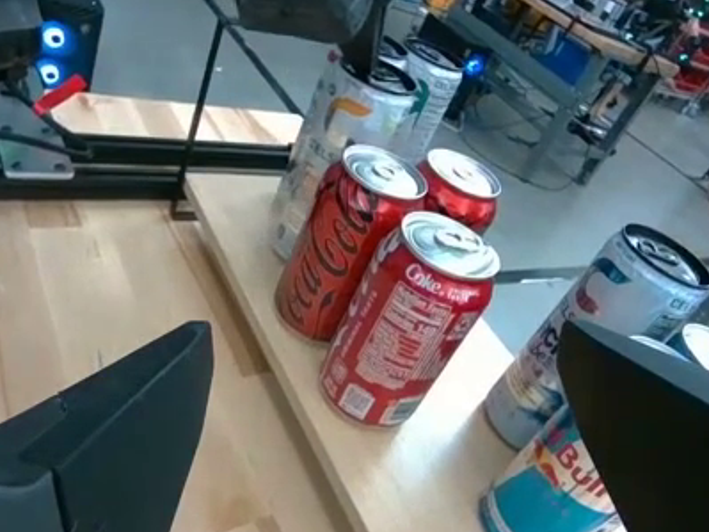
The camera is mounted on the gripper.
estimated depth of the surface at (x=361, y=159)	34.4 cm.
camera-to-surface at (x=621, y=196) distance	361.5 cm.
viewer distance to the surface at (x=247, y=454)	35.9 cm.
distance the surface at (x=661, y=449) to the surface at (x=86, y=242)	44.2 cm.
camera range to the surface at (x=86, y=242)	44.2 cm.
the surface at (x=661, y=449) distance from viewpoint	8.0 cm.
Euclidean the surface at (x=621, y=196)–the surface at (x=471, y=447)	365.0 cm.
